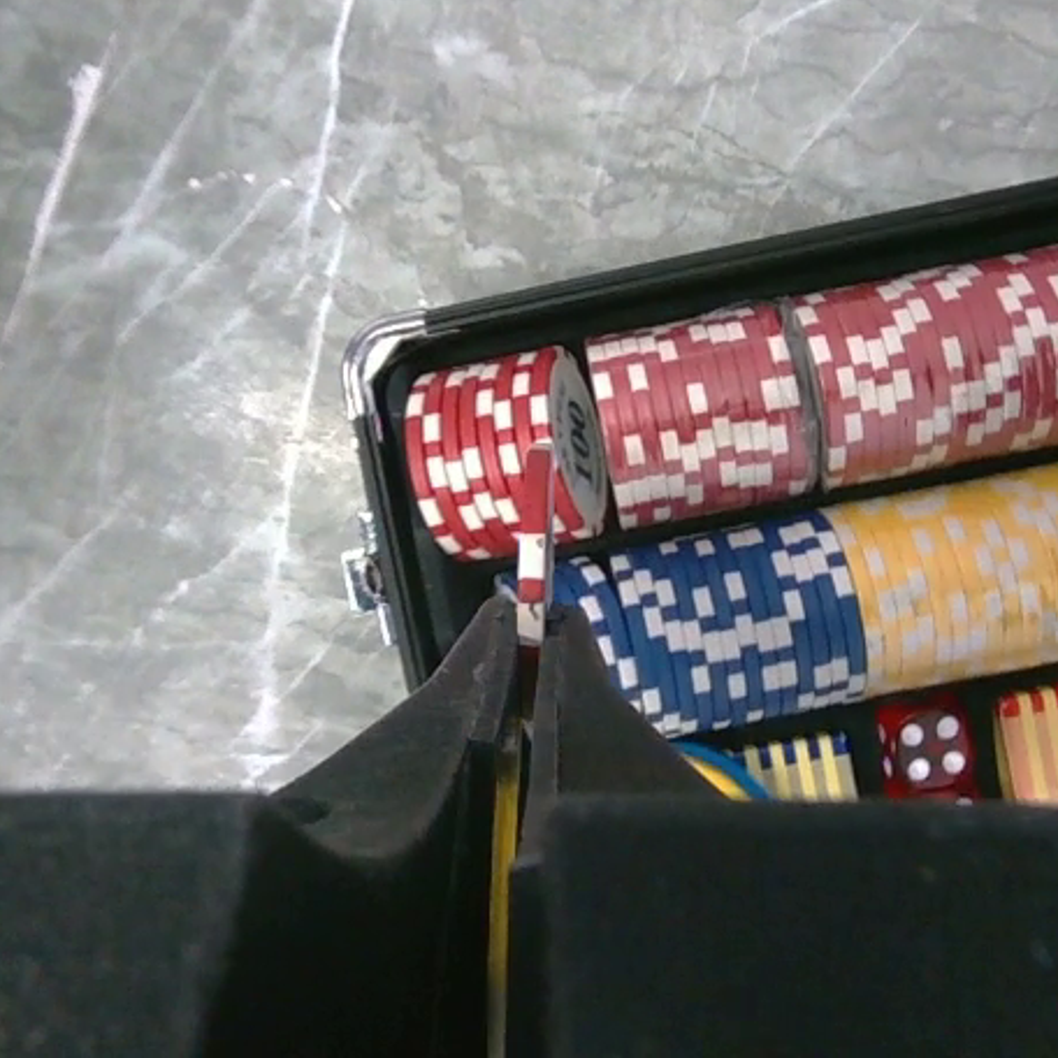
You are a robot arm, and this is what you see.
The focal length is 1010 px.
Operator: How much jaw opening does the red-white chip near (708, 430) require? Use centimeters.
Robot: approx. 3.7 cm
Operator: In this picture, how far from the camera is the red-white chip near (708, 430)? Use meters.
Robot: approx. 0.188 m
